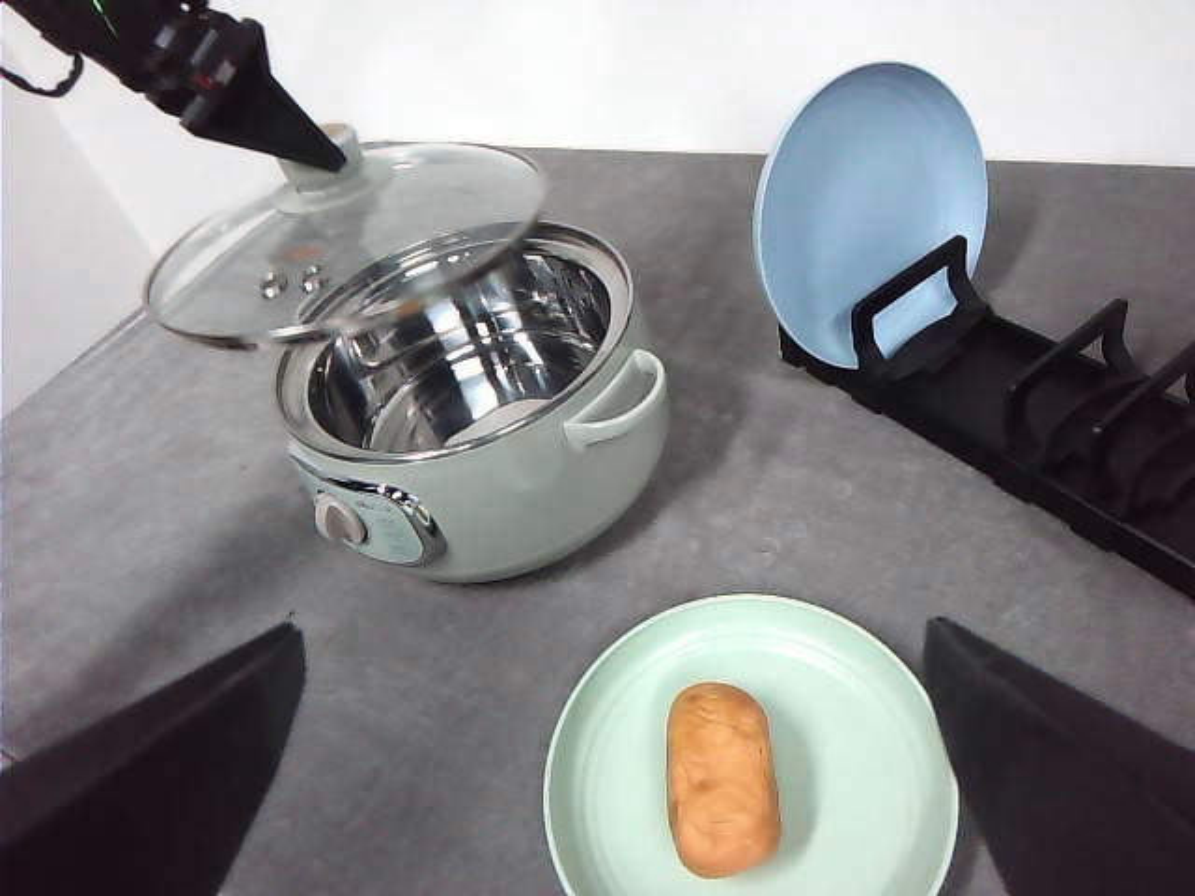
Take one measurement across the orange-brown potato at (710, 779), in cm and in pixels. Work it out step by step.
True span ≈ 4.9 cm
Opposite edges: (667, 783), (773, 774)
Apparent span = √((773 - 667)² + (783 - 774)²) = 106 px
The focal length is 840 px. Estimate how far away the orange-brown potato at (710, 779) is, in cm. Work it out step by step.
Distance from the camera = focal length · true span / apparent span = 840 · 4.9 / 106 = 38.8 cm
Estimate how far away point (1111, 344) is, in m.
0.52
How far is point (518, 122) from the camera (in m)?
1.00
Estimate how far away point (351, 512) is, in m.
0.49
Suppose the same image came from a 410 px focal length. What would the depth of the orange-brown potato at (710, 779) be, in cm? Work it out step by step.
Distance from the camera = focal length · true span / apparent span = 410 · 4.9 / 106 = 19.0 cm
